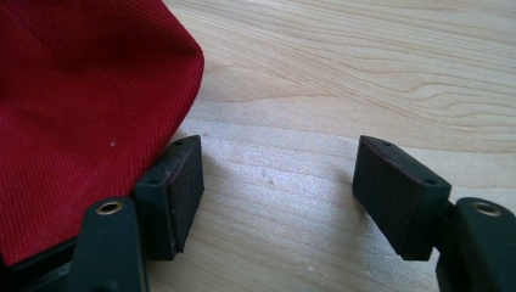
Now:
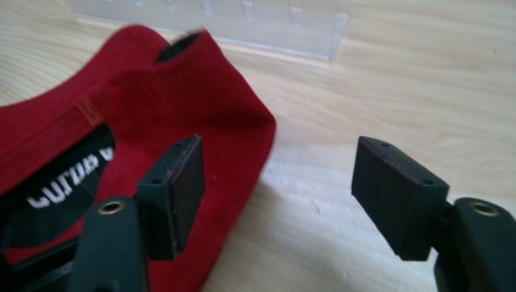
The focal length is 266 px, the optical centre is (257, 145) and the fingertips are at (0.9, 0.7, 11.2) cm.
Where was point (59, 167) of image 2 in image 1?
out of view
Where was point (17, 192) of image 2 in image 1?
out of view
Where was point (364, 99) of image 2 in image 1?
[325, 43]
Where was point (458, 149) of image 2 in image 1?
[434, 98]
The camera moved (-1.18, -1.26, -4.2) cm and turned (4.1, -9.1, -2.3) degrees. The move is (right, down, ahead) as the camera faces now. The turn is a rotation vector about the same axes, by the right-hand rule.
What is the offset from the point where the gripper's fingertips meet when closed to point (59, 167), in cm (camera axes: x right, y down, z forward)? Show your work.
In image 1: out of view, so can't triangulate
Depth by eye: about 17.5 cm
Right of the camera: about -13.2 cm
Down from the camera: about 1.4 cm
Offset = (right, down, depth) - fingertips = (-13.2, 1.4, 17.5) - (0.9, 0.7, 11.2) = (-14.1, 0.7, 6.3) cm
If I closed now, would that point be between the fingertips? no
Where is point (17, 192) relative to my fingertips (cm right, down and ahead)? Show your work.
In image 1: out of view, so can't triangulate
Depth by eye: about 16.8 cm
Right of the camera = (x - centre x) * depth / focal length = (17 - 257) * 16.8 / 266 = -15.2 cm
Down from the camera = (y - centre y) * depth / focal length = (192 - 145) * 16.8 / 266 = 3.0 cm
Offset = (right, down, depth) - fingertips = (-15.2, 3.0, 16.8) - (0.9, 0.7, 11.2) = (-16.1, 2.3, 5.6) cm
If I closed now, would that point be between the fingertips? no
